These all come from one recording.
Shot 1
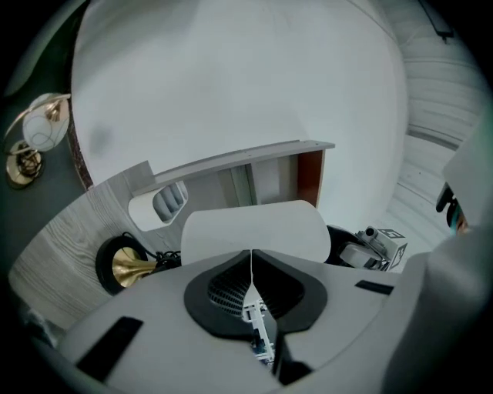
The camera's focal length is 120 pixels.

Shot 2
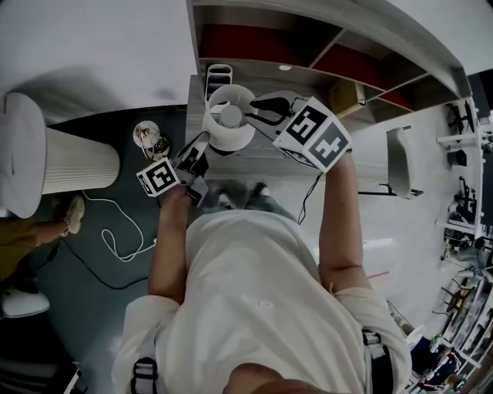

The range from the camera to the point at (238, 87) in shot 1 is 0.282 metres.
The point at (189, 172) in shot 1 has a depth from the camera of 0.262 metres.
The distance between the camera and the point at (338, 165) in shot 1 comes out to 0.505 metres.
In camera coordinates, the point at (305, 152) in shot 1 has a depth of 0.373 metres.
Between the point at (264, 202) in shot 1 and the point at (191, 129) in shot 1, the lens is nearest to the point at (191, 129) in shot 1.
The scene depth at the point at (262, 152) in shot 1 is 0.295 metres.
